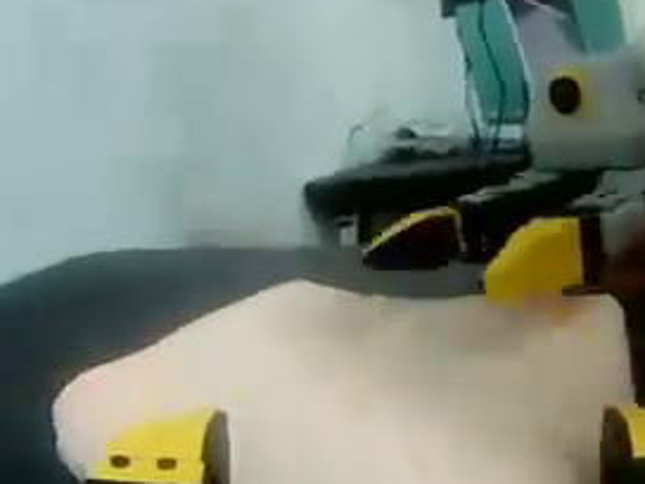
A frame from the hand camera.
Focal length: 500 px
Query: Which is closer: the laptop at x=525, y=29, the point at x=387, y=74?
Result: I'd say the laptop at x=525, y=29.
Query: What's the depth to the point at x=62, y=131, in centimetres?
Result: It's 64.7 centimetres away.
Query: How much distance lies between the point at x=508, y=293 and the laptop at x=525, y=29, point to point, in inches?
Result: approx 17.8 inches
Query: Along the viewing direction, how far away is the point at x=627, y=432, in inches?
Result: I'd say 3.1 inches.
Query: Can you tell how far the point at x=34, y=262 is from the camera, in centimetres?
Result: The depth is 61.0 centimetres.
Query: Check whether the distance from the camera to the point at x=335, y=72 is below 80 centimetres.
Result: No
